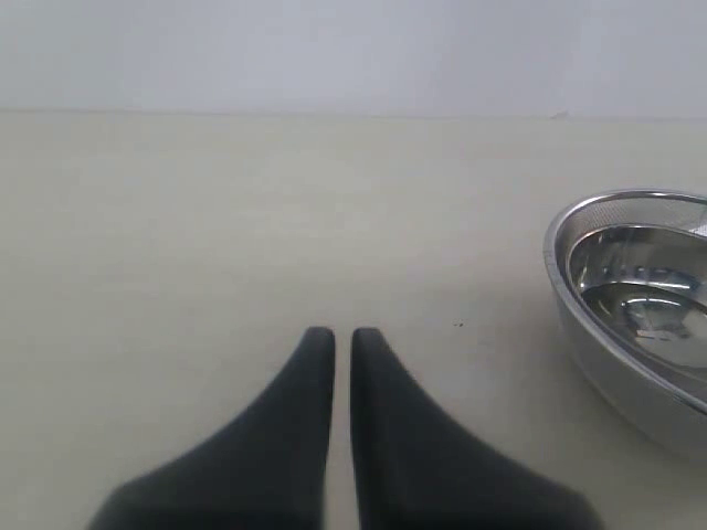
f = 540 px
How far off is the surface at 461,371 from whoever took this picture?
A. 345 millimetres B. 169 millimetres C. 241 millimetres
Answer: A
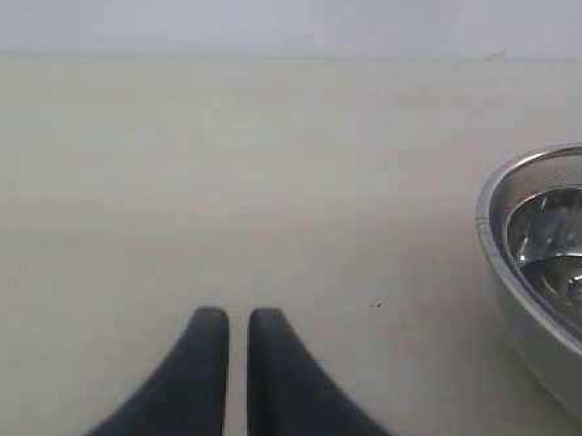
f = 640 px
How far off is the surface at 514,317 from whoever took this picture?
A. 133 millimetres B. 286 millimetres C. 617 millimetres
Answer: B
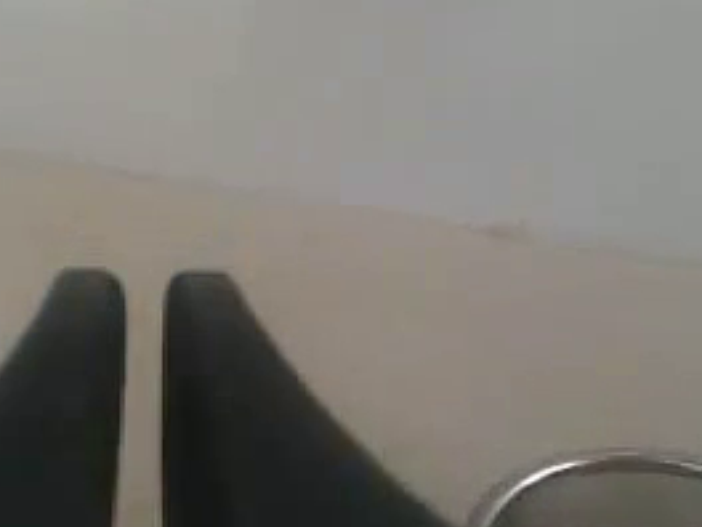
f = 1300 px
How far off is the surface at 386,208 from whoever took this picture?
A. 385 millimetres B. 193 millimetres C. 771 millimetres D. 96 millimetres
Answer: C
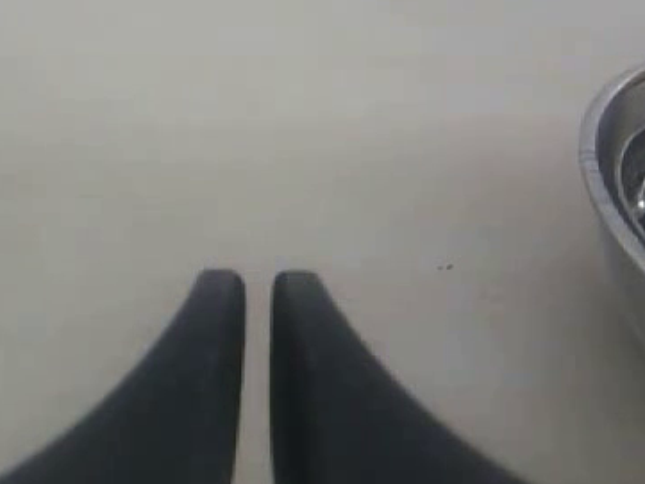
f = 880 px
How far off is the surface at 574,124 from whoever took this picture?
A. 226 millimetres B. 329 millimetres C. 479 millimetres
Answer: C
